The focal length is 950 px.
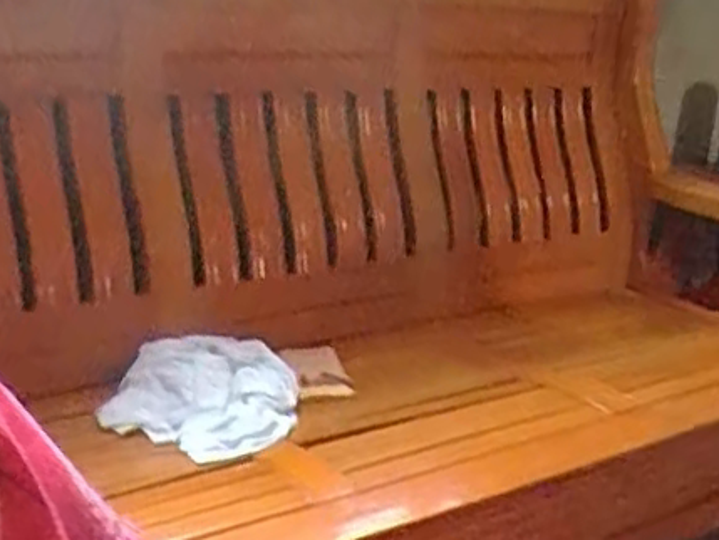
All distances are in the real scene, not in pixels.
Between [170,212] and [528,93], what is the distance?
0.573m

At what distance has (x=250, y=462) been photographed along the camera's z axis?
1.055 m

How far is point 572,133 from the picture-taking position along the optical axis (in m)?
1.478

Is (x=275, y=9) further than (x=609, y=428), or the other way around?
(x=275, y=9)

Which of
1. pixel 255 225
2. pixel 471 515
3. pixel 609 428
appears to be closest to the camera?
pixel 471 515

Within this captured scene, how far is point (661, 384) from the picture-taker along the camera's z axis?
1.277 m

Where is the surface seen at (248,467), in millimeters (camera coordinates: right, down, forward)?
(-122, 217, 1047)

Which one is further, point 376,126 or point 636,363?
point 376,126

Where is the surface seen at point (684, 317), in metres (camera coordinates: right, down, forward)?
(0.516, 0.076, 1.527)

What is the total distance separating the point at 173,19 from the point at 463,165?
540 millimetres

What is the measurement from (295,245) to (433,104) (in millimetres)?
308

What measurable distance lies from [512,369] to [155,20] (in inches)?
26.59

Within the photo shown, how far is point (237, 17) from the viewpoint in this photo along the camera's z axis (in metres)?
1.282

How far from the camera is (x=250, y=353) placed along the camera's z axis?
1237mm

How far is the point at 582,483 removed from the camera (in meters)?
1.115

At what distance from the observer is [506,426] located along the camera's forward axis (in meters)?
1.145

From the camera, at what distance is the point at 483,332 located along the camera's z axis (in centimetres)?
140.8

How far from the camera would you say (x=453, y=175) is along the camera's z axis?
155.9 cm

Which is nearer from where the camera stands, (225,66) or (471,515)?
(471,515)

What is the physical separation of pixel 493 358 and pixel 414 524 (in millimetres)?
410

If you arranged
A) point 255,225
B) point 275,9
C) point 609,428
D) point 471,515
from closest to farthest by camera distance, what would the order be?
point 471,515 < point 609,428 < point 275,9 < point 255,225

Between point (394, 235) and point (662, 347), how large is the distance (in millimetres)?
438

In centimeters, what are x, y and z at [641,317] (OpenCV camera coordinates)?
(43.8, 7.4, 149.7)
